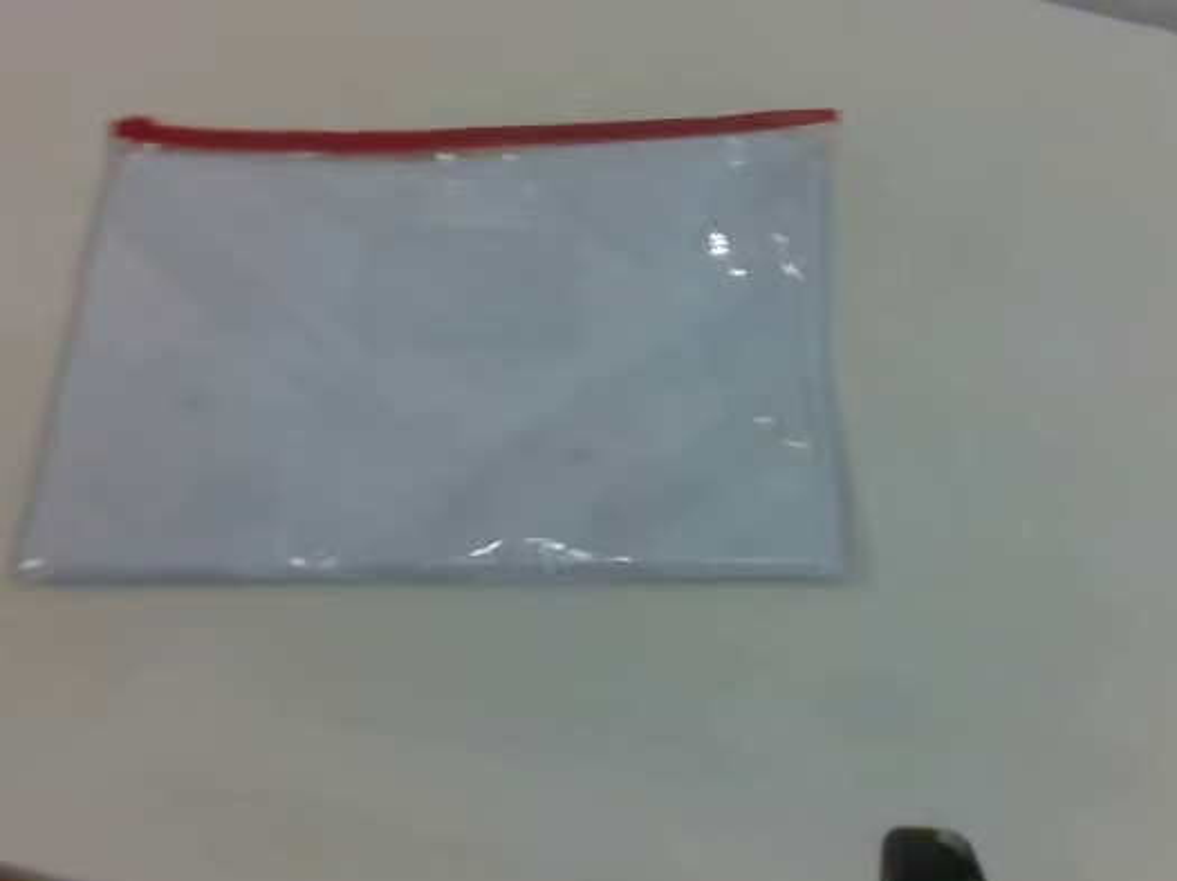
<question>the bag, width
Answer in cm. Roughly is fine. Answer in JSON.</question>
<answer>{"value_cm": 31}</answer>
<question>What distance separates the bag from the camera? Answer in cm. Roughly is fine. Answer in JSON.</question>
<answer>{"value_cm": 57}</answer>
